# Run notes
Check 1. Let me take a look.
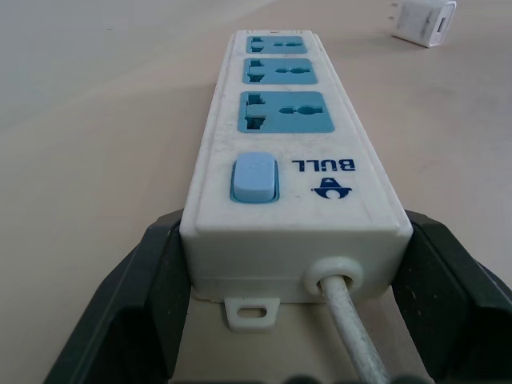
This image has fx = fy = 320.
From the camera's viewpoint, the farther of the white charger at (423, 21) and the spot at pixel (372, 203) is the white charger at (423, 21).
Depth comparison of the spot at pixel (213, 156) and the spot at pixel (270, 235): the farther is the spot at pixel (213, 156).
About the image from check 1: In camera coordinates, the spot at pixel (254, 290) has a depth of 0.088 meters.
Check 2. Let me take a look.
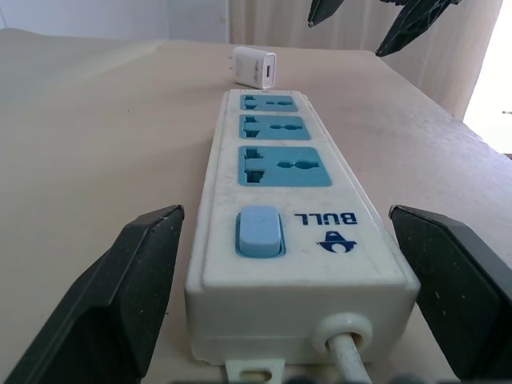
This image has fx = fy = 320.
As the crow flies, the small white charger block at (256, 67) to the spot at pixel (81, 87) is 0.189 meters.
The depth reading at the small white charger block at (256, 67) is 0.329 meters.
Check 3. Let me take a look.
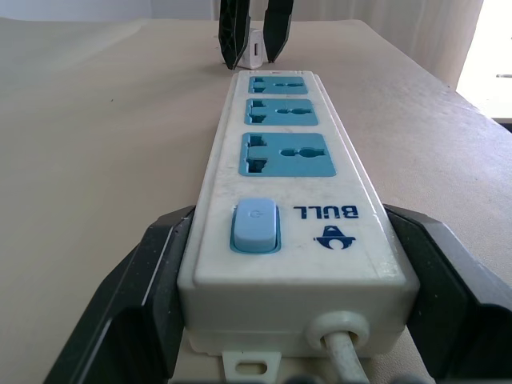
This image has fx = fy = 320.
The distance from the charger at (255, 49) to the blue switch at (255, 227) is 0.281 meters.
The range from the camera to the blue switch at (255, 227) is 0.081 meters.
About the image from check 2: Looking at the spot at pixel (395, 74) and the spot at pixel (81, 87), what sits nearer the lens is the spot at pixel (81, 87).
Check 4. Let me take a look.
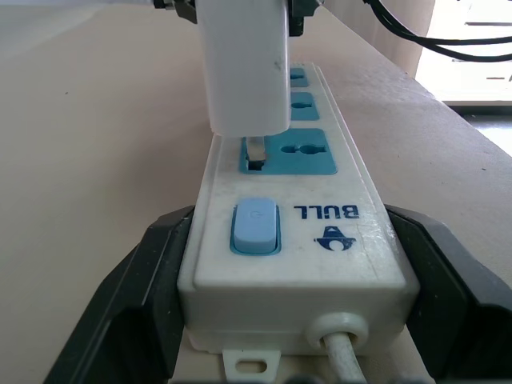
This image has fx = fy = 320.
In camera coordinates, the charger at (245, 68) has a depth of 0.078 meters.
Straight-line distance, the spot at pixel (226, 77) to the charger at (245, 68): 0.006 meters.
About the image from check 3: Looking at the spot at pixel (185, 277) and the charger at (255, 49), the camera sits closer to the spot at pixel (185, 277).
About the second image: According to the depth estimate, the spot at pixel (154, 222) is 0.085 meters from the camera.
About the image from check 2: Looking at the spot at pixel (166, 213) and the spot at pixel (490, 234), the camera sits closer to the spot at pixel (166, 213).
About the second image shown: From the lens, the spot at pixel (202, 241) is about 0.084 meters away.
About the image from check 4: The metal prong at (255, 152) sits 0.106 meters from the camera.
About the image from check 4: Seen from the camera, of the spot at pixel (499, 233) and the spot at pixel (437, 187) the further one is the spot at pixel (437, 187).
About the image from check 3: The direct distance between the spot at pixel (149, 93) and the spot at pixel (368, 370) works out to 0.259 meters.
